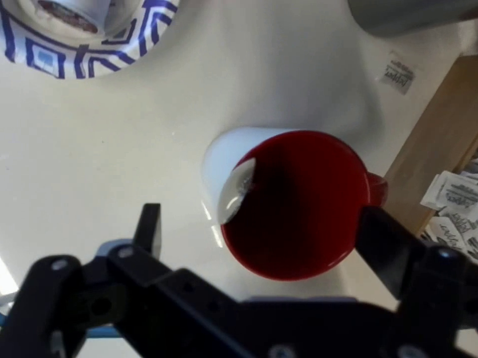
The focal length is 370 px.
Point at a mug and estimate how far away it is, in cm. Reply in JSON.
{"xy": [289, 231], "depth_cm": 26.4}
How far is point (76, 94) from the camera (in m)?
0.280
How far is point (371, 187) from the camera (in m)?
0.213
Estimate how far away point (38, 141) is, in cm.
28.4
